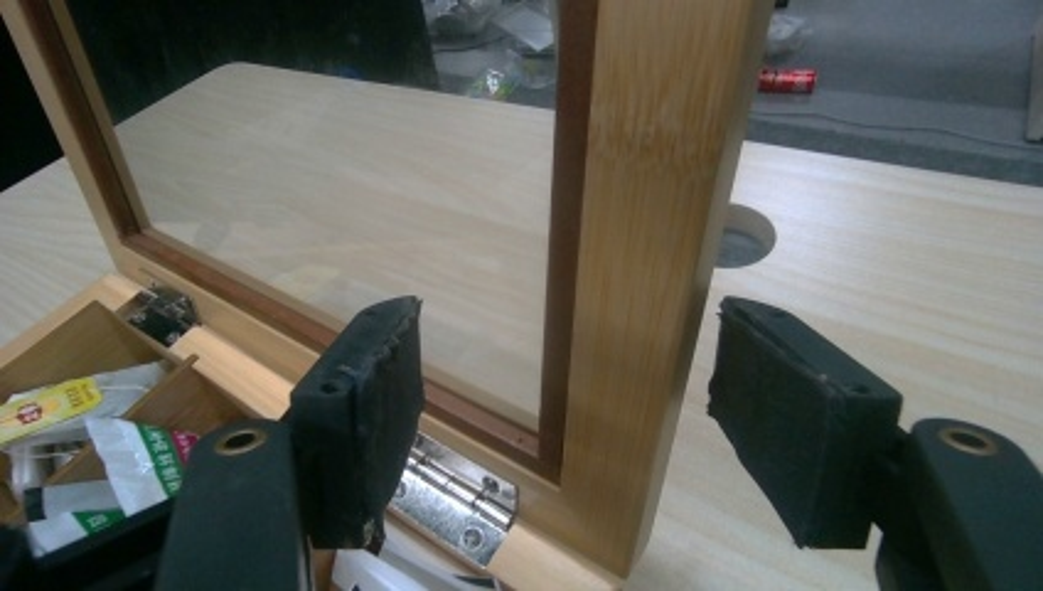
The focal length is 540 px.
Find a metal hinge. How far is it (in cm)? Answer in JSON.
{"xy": [453, 498], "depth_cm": 13.0}
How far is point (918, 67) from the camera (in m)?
1.399
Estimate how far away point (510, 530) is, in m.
0.122
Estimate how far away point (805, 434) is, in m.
0.072
